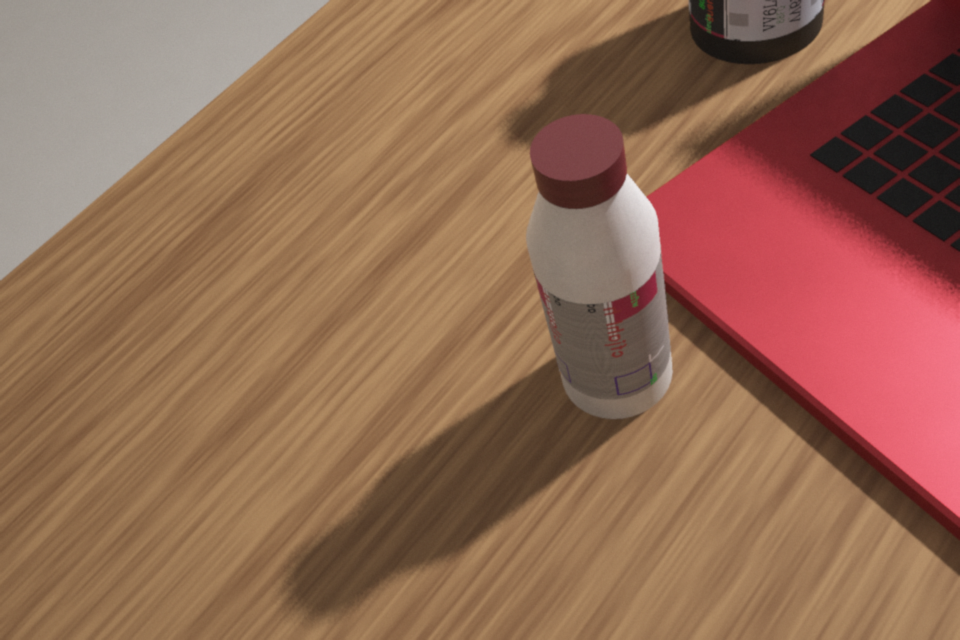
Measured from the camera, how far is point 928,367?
373mm

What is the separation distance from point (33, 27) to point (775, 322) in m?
2.213

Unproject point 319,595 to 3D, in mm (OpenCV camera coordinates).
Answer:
(-62, 107, 383)

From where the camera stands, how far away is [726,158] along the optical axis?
45.8 centimetres

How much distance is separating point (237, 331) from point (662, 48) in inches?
10.61

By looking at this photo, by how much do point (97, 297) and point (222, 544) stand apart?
0.172m

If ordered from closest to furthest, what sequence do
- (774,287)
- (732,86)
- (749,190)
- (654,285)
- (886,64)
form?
(654,285)
(774,287)
(749,190)
(886,64)
(732,86)

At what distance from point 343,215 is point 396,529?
0.597 ft

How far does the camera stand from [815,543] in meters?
0.354

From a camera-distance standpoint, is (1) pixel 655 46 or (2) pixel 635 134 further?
(1) pixel 655 46

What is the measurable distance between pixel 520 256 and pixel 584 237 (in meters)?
0.143

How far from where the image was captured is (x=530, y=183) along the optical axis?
19.38 inches

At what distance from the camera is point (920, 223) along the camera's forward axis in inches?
16.23

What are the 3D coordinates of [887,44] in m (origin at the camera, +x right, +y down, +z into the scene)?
(0.199, -0.134, 0.481)

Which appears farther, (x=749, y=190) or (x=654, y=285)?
(x=749, y=190)

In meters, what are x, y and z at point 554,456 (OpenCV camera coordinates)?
(0.030, 0.055, 0.398)

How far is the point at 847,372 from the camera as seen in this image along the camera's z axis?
1.244 feet

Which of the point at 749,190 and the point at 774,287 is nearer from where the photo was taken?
the point at 774,287

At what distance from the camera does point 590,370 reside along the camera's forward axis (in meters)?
0.376

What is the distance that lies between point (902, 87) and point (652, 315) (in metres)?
0.201

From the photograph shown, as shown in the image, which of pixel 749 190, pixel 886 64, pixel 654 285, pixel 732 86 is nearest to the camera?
pixel 654 285

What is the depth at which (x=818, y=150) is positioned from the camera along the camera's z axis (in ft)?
1.470

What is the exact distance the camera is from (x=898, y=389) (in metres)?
0.370
